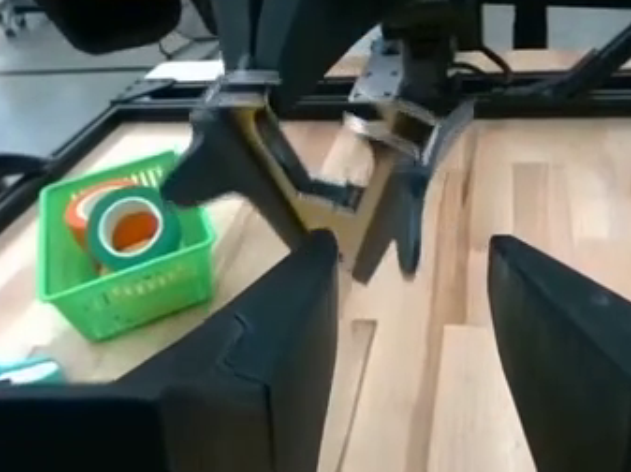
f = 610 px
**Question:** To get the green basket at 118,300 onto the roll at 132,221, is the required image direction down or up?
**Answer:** Up

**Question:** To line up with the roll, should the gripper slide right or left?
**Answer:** Left

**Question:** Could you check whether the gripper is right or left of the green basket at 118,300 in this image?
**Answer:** Right

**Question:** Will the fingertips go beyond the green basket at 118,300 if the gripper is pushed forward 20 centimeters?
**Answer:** No

